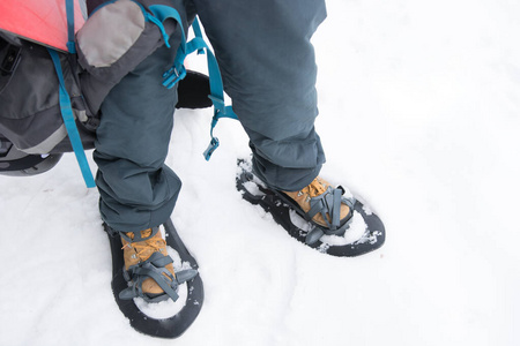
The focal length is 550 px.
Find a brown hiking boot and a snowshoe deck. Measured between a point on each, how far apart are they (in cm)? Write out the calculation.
Brown hiking boot: pixel (320, 204), depth ≈ 149.8 cm
Snowshoe deck: pixel (297, 231), depth ≈ 155.3 cm
Gap in the image plane ≈ 9.8 cm
Depth gap = 155.3 - 149.8 = 5.5 cm
Straight-line distance = sqrt(gap in the image plane^2 + depth gap^2) = sqrt(9.8^2 + 5.5^2) = 11.2 cm
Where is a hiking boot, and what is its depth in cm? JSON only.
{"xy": [145, 255], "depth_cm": 139.2}
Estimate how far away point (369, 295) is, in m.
1.45
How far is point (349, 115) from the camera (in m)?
1.82
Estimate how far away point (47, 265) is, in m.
1.41
